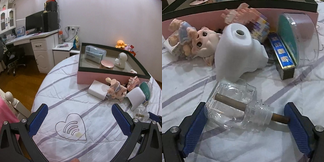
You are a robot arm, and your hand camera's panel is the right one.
**Question:** How wide does the white holder near <240, 52> measure? Roughly is fine.
**Answer:** 5 centimeters

**Question:** ok so the flat blue tin near <282, 52> and the white holder near <240, 52>, which one is further away from the camera in this shot
**Answer:** The flat blue tin

